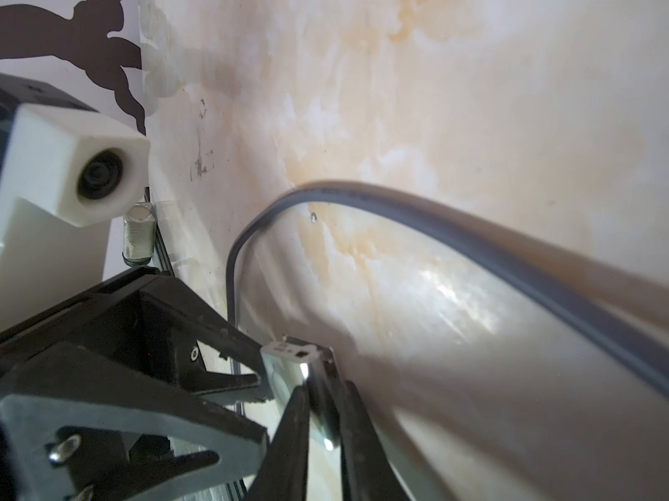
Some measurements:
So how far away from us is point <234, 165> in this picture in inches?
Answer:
6.1
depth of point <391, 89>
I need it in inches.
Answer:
2.7
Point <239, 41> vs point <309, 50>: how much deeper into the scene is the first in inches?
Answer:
1.5
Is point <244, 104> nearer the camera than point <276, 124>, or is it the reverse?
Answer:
point <276, 124>
